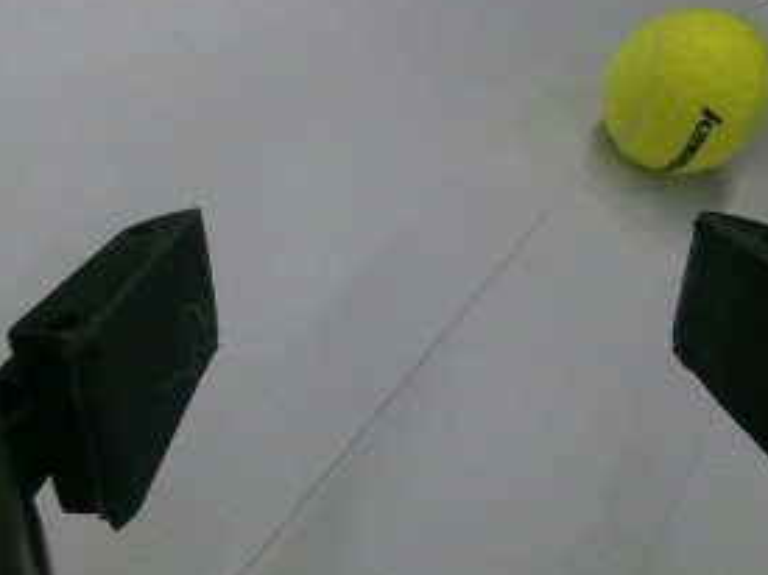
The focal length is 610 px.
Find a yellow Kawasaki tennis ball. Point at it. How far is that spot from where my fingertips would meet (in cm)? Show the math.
Where the fingertips would meet: pixel (434, 272), depth: about 10.8 cm
Yellow Kawasaki tennis ball: pixel (693, 71), depth: about 22.7 cm
Ahead = object depth - fingertip depth = 22.7 - 10.8 = 11.9 cm
Right of the fingertips: about 10.3 cm
Down from the fingertips: about -8.1 cm
Total distance = sqrt(ahead^2 + right^2 + down^2) = sqrt(11.9^2 + 10.3^2 + (-8.1)^2) = 17.7 cm
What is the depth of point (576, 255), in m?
0.243
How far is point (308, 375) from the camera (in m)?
0.196
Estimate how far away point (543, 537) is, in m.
0.182
